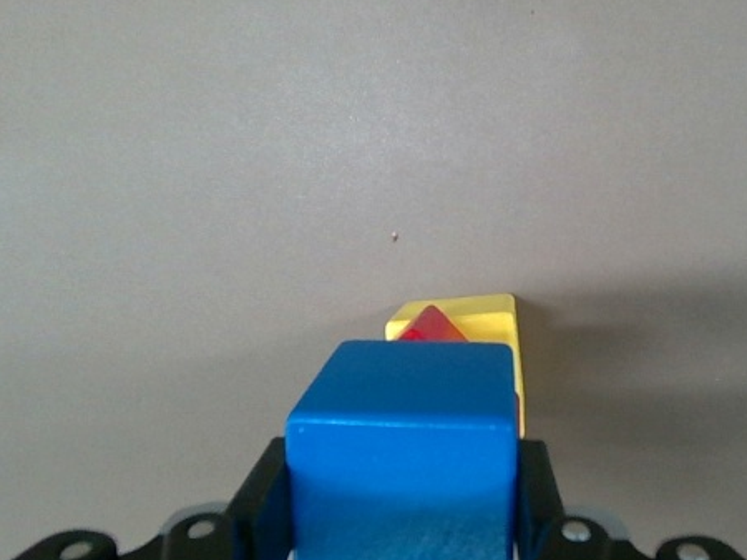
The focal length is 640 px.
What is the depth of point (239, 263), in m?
0.296
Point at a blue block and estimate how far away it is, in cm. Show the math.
Position in the image: (400, 437)
Opposite edges: (291, 474), (513, 482)
Apparent size = √((513 − 291)² + (482 − 474)²) = 222 px
Real size ≈ 4.7 cm
Depth = focal length × real size ÷ apparent size = 640 × 4.7 ÷ 222 = 13.5 cm
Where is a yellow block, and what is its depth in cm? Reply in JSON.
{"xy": [485, 318], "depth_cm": 24.6}
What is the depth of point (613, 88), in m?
0.276
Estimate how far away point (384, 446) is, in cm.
13.3
